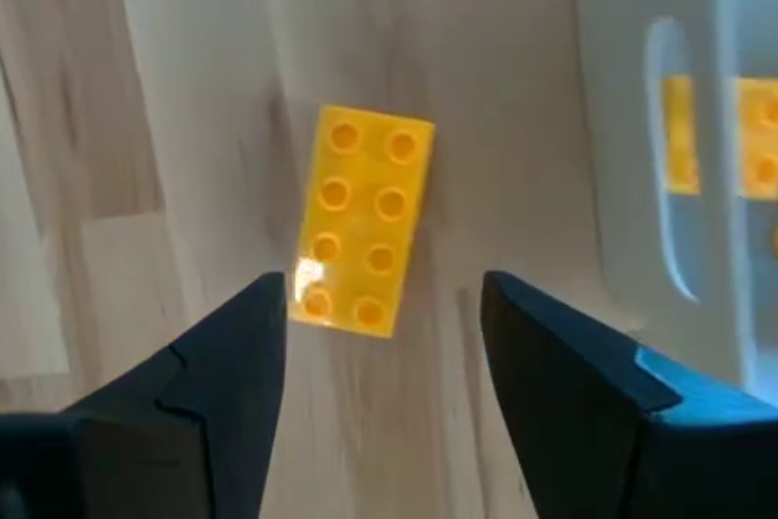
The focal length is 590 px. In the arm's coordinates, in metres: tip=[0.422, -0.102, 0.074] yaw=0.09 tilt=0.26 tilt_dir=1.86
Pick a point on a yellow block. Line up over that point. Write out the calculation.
Yellow block: pixel (362, 222)
Spot straight below the gripper: (383, 241)
Offset right in the image ~ -0.006 m
Offset up in the image ~ 0.006 m
Image right, in the arm's axes = (cos(yaw), sin(yaw)) = (cos(0.09), sin(0.09)) = (0.996, 0.090)
Image up, in the arm's axes = (-sin(yaw), cos(yaw)) = (-0.090, 0.996)
Move = offset right * image right + offset up * image up = -0.006 * (0.996, 0.090) + 0.006 * (-0.090, 0.996) = (-0.007, 0.005) m
Goal = tip + move = (0.422, -0.102) + (-0.007, 0.005) = (0.415, -0.097) m
Distance to move = sqrt((-0.007)**2 + 0.005**2) = 0.009 m
Lined up before moving (within 0.02 m)? 0.009 < 0.02, so yes
